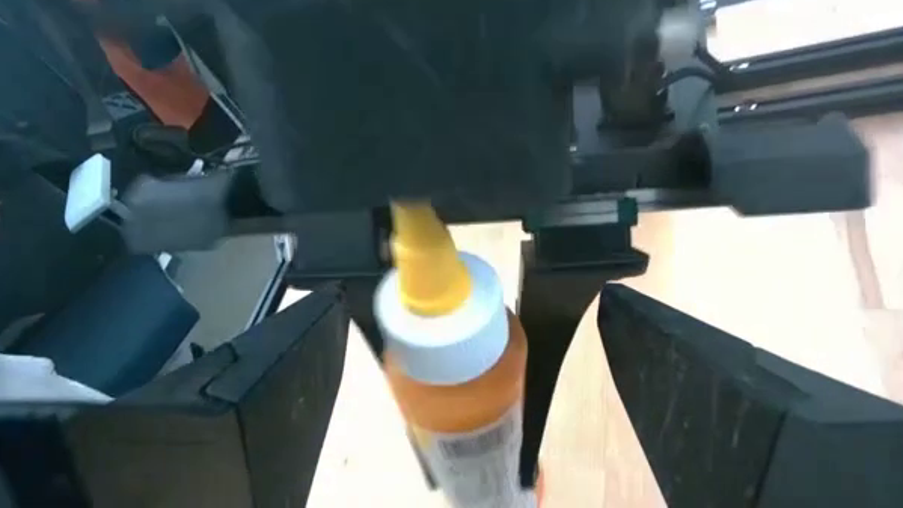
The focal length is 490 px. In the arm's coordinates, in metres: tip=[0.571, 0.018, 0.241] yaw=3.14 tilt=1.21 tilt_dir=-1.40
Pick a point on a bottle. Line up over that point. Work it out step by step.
Bottle: pixel (456, 347)
Spot straight below the gripper: (475, 319)
Error right in the image ≈ -0.002 m
Error up in the image ≈ -0.011 m
Image right, in the arm's axes = (cos(yaw), sin(yaw)) = (cos(3.14), sin(3.14)) = (-1.000, 0.002)
Image up, in the arm's axes = (-sin(yaw), cos(yaw)) = (-0.002, -1.000)
Move = error right × image right + error up × image up = -0.002 × (-1.000, 0.002) + (-0.011) × (-0.002, -1.000) = (0.002, 0.011) m
Goal = tip + move = (0.571, 0.018) + (0.002, 0.011) = (0.573, 0.029) m
Distance to move = √(0.002² + 0.011²) = 0.011 m
Already lined up (within 0.02 m)? 0.011 < 0.02, so yes
